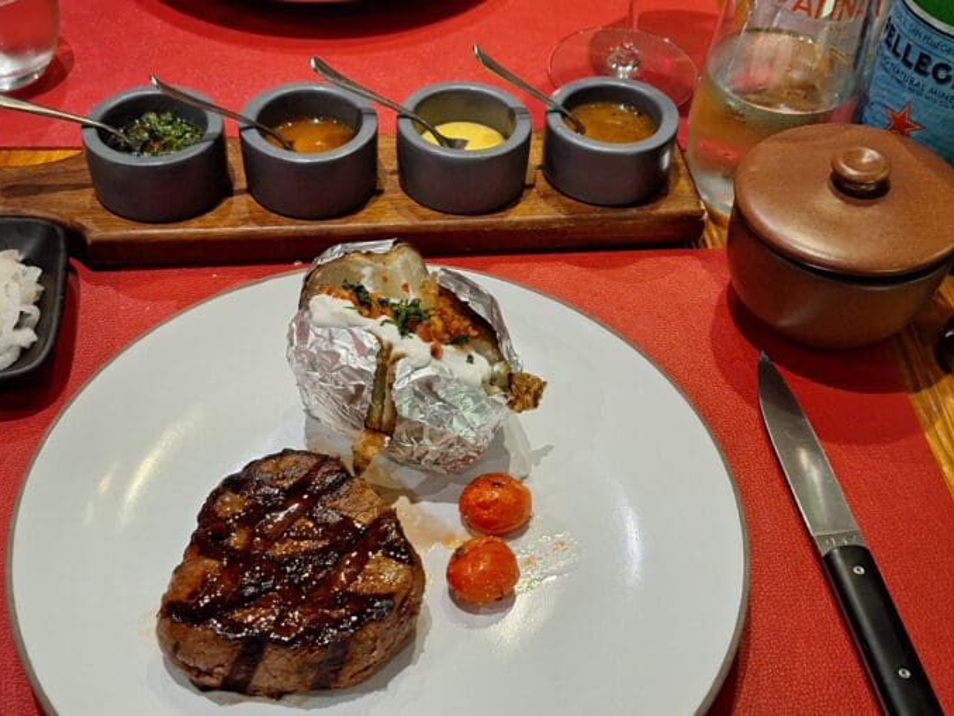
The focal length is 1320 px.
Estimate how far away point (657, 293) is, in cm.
64.8
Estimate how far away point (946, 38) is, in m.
0.584
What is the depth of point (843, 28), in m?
0.670
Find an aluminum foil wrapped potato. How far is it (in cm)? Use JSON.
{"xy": [403, 356], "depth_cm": 52.6}
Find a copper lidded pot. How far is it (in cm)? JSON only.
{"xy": [842, 231], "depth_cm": 55.8}
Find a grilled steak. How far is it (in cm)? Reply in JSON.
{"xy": [291, 583], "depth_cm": 48.4}
